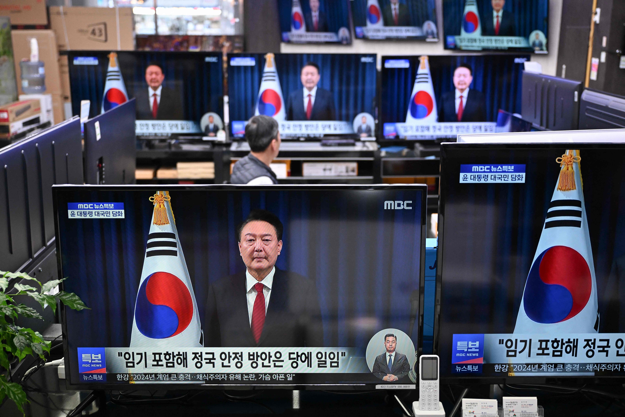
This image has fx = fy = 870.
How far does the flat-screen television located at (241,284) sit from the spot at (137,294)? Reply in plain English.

About 0.28 m.

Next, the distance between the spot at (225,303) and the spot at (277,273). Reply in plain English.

It comes to 0.17 m.

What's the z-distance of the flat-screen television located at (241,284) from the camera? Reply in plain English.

The camera is 2.36 m from the flat-screen television located at (241,284).

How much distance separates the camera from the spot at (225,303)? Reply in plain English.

Roughly 2.37 m from the viewpoint.

